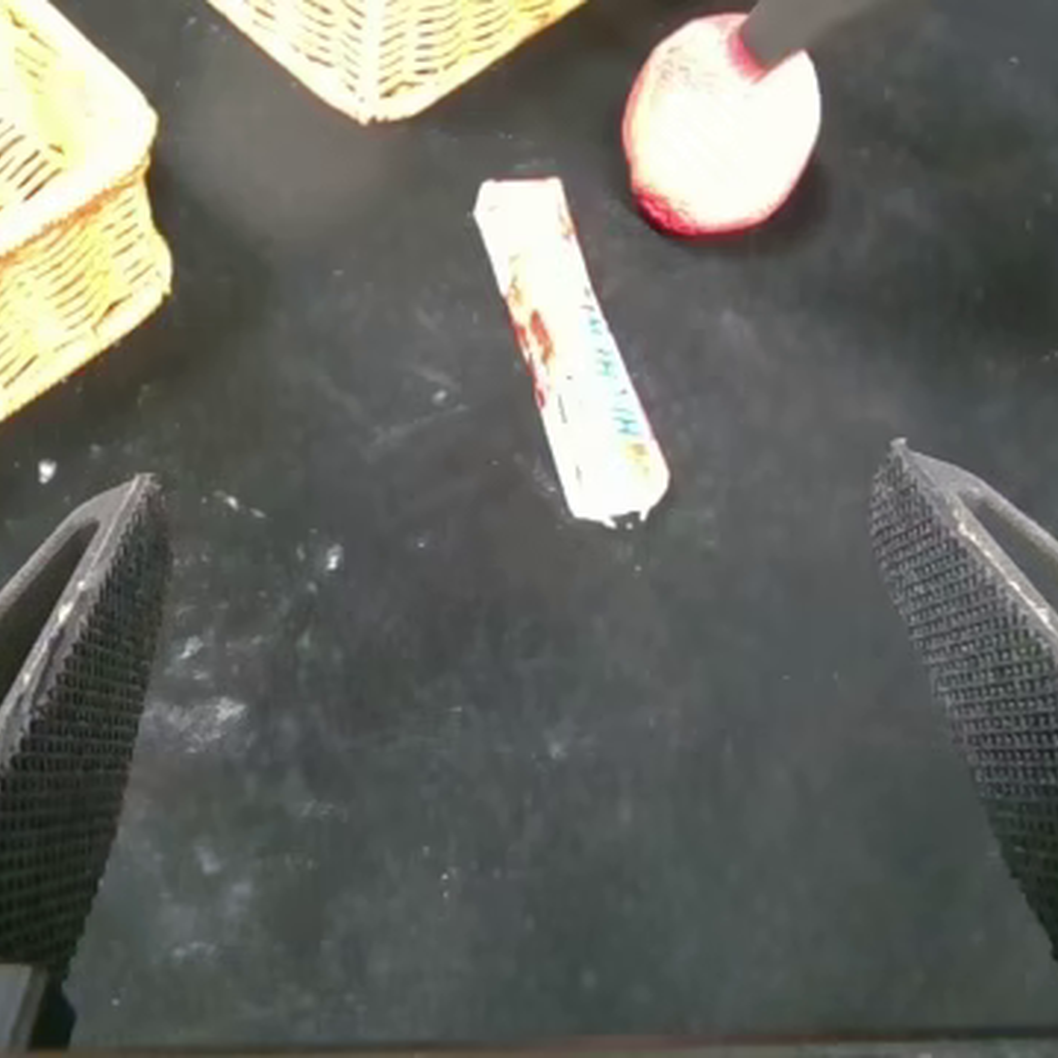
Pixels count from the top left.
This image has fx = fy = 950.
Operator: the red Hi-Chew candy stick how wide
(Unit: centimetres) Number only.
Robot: 2.9
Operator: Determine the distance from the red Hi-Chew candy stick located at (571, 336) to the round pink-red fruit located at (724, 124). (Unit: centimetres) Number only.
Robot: 8.9
